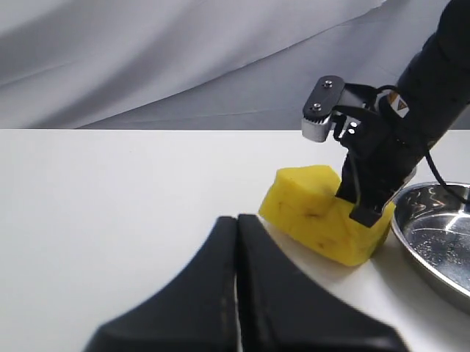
- fingertip-to-sponge distance: 27.3 cm
